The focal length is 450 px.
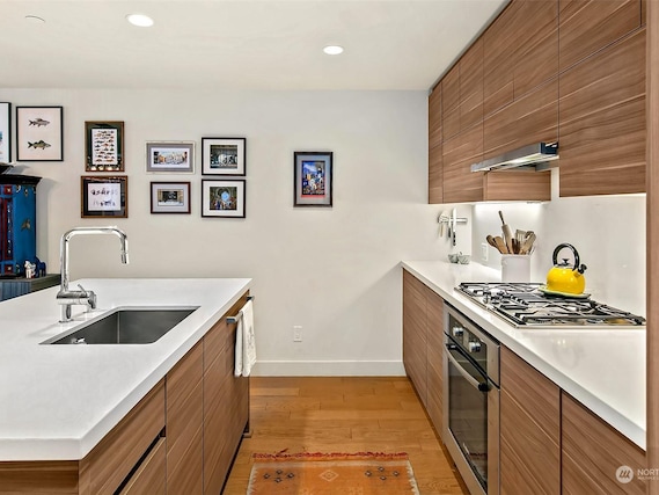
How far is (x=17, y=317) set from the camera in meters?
1.79

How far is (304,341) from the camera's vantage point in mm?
4032

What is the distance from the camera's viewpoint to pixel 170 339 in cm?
149

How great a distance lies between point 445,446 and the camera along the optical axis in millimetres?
2702

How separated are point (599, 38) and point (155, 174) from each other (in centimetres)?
349

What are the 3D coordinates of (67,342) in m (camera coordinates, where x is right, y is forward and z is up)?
(-0.93, 1.60, -0.34)

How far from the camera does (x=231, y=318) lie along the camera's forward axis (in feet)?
7.39

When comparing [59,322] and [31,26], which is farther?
[31,26]

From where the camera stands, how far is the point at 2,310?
1.92 metres

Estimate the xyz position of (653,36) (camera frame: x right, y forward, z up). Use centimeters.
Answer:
(44, 61, 29)

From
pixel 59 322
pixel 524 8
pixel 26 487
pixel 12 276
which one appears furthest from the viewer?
pixel 12 276

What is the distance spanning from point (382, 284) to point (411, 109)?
1572mm

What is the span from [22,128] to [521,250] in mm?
4195

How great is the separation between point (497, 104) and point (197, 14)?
1.72 m

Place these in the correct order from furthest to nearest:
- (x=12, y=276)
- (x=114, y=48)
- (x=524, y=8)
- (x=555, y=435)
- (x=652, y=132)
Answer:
(x=12, y=276) → (x=114, y=48) → (x=524, y=8) → (x=555, y=435) → (x=652, y=132)

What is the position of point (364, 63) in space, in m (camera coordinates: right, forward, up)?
(0.25, 3.25, 1.33)

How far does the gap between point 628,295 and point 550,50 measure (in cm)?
104

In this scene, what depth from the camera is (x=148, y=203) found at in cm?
399

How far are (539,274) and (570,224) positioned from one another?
0.43 meters

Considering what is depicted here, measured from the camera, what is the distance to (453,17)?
2511mm

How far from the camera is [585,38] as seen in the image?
5.17ft

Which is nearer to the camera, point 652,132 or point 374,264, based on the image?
point 652,132

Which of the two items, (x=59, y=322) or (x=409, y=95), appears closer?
(x=59, y=322)
